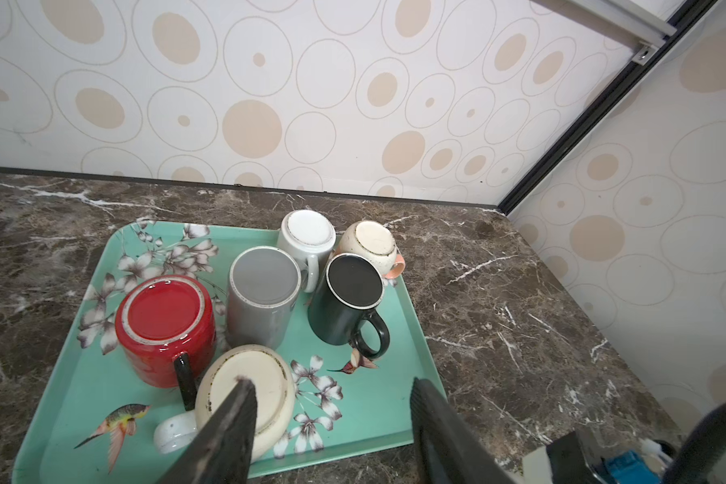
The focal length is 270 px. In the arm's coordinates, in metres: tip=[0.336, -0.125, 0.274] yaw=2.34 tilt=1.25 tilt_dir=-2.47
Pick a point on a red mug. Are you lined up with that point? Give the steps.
Red mug: pixel (167, 326)
Where the gripper would land, going straight down: (256, 483)
Error right in the picture ≈ -0.109 m
Error up in the picture ≈ 0.099 m
Picture right, in the arm's axes = (cos(yaw), sin(yaw)) = (cos(2.34), sin(2.34)) = (-0.696, 0.718)
Picture up, in the arm's axes = (-sin(yaw), cos(yaw)) = (-0.718, -0.696)
Move = error right × picture right + error up × picture up = -0.109 × (-0.696, 0.718) + 0.099 × (-0.718, -0.696) = (0.005, -0.147) m
Target = tip + move = (0.336, -0.125) + (0.005, -0.147) = (0.341, -0.272) m
Distance to move = √(0.005² + (-0.147)²) = 0.147 m
Lined up (within 0.02 m)? 0.147 ≥ 0.02, so no
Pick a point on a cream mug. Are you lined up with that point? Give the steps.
Cream mug: pixel (268, 376)
Where the gripper would land, going straight down: (256, 483)
Error right in the picture ≈ -0.010 m, ignoring height (the point only appears right of the landing spot because of the viewpoint)
Error up in the picture ≈ 0.063 m
Picture right, in the arm's axes = (cos(yaw), sin(yaw)) = (cos(2.34), sin(2.34)) = (-0.696, 0.718)
Picture up, in the arm's axes = (-sin(yaw), cos(yaw)) = (-0.718, -0.696)
Move = error right × picture right + error up × picture up = -0.010 × (-0.696, 0.718) + 0.063 × (-0.718, -0.696) = (-0.038, -0.051) m
Target = tip + move = (0.336, -0.125) + (-0.038, -0.051) = (0.298, -0.176) m
Distance to move = √((-0.038)² + (-0.051)²) = 0.064 m
Lined up (within 0.02 m)? 0.064 ≥ 0.02, so no
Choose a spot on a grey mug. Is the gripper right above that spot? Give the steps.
Grey mug: pixel (264, 296)
Where the gripper would land, going straight down: (256, 483)
Error right in the picture ≈ -0.026 m, ignoring height (the point only appears right of the landing spot because of the viewpoint)
Error up in the picture ≈ 0.127 m
Picture right, in the arm's axes = (cos(yaw), sin(yaw)) = (cos(2.34), sin(2.34)) = (-0.696, 0.718)
Picture up, in the arm's axes = (-sin(yaw), cos(yaw)) = (-0.718, -0.696)
Move = error right × picture right + error up × picture up = -0.026 × (-0.696, 0.718) + 0.127 × (-0.718, -0.696) = (-0.073, -0.107) m
Target = tip + move = (0.336, -0.125) + (-0.073, -0.107) = (0.263, -0.232) m
Distance to move = √((-0.073)² + (-0.107)²) = 0.130 m
Lined up (within 0.02 m)? 0.130 ≥ 0.02, so no
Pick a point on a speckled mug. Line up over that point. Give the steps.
Speckled mug: pixel (370, 246)
Where the gripper would land, going straight down: (256, 483)
Error right in the picture ≈ 0.110 m
Error up in the picture ≈ 0.242 m
Picture right, in the arm's axes = (cos(yaw), sin(yaw)) = (cos(2.34), sin(2.34)) = (-0.696, 0.718)
Picture up, in the arm's axes = (-sin(yaw), cos(yaw)) = (-0.718, -0.696)
Move = error right × picture right + error up × picture up = 0.110 × (-0.696, 0.718) + 0.242 × (-0.718, -0.696) = (-0.250, -0.089) m
Target = tip + move = (0.336, -0.125) + (-0.250, -0.089) = (0.086, -0.214) m
Distance to move = √((-0.250)² + (-0.089)²) = 0.265 m
Already lined up (within 0.02 m)? 0.265 ≥ 0.02, so no
